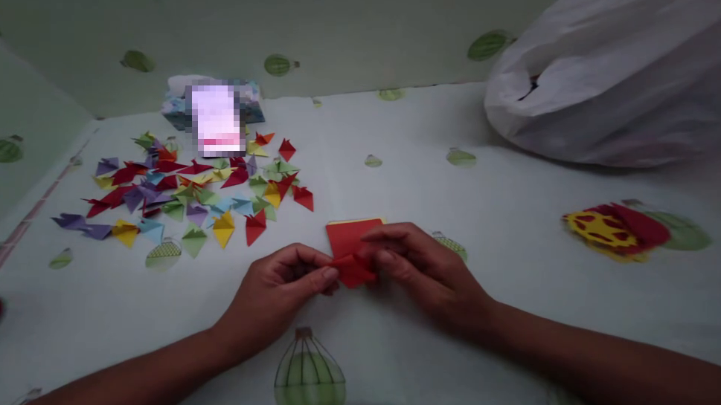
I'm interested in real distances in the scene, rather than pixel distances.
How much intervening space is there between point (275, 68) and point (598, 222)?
1.821 ft

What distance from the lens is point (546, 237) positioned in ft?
1.140

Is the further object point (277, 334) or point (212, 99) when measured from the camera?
point (212, 99)

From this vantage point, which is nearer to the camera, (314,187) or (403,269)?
(403,269)

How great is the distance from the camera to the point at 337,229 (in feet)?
0.964

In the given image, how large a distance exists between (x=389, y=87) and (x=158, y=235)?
0.571m

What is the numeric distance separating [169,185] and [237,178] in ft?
0.353

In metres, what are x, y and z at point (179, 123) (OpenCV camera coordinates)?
(-0.334, -0.195, 0.352)

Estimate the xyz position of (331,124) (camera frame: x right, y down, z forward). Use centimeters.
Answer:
(-5.3, -19.5, 42.5)

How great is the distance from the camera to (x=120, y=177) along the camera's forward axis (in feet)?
0.954

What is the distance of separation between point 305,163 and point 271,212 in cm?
12.3

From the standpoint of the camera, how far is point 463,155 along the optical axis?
0.410 metres

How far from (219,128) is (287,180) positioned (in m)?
0.179

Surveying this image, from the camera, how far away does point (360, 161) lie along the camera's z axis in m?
0.378

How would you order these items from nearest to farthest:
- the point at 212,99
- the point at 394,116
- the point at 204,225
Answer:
the point at 204,225 → the point at 212,99 → the point at 394,116

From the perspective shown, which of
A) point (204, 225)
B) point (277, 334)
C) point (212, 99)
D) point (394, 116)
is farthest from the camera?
point (394, 116)

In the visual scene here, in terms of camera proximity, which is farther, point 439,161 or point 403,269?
point 439,161

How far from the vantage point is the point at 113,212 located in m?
0.264

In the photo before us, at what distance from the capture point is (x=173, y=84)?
316 millimetres

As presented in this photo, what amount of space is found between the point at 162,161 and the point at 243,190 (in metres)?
0.171

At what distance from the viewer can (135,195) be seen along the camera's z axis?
27.3 centimetres

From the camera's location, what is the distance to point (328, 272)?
0.712ft

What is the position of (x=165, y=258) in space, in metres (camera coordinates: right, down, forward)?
(-0.240, 0.095, 0.247)
